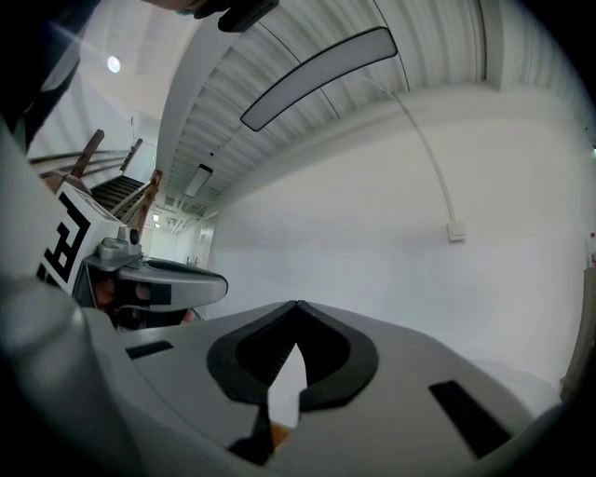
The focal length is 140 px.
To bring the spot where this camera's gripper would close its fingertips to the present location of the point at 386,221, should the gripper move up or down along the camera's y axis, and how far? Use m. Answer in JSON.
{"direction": "up", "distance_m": 0.143}

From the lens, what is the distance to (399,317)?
0.56m

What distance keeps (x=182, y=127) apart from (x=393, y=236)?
256.3cm

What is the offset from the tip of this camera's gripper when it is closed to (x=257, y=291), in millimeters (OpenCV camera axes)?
(-372, 473, 1185)

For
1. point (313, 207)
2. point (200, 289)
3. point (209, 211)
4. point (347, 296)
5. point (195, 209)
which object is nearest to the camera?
point (200, 289)

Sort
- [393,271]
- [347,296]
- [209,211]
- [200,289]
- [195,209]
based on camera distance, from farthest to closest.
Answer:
1. [195,209]
2. [209,211]
3. [347,296]
4. [393,271]
5. [200,289]

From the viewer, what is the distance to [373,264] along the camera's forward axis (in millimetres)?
724

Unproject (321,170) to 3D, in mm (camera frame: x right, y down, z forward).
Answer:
(224, -588, 1181)

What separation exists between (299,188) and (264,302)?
110.1cm

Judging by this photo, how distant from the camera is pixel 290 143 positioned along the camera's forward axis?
67.54 inches

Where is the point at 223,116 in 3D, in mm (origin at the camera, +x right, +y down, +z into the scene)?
(-889, -1469, 1305)

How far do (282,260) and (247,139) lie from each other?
1.73 meters

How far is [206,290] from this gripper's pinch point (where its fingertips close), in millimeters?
81

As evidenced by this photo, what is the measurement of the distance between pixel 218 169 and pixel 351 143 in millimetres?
2375

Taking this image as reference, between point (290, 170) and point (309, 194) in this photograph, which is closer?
point (309, 194)

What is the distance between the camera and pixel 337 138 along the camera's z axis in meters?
1.17

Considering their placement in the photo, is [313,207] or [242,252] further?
[242,252]

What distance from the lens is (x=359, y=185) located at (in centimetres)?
90.6

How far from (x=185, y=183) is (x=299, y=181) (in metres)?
3.12

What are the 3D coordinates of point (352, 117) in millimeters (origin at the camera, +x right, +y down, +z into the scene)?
(561, -1197, 1117)

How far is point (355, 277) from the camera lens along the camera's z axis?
77.2cm

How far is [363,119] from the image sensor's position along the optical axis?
1.02 m

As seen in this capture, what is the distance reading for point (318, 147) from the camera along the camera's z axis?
1.31 m

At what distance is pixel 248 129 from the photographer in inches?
59.51

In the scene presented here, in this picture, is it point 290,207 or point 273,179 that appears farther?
point 273,179

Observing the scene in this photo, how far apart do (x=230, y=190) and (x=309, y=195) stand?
2.20 metres

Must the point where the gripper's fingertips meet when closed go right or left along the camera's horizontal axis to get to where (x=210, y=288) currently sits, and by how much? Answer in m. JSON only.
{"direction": "left", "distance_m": 0.078}
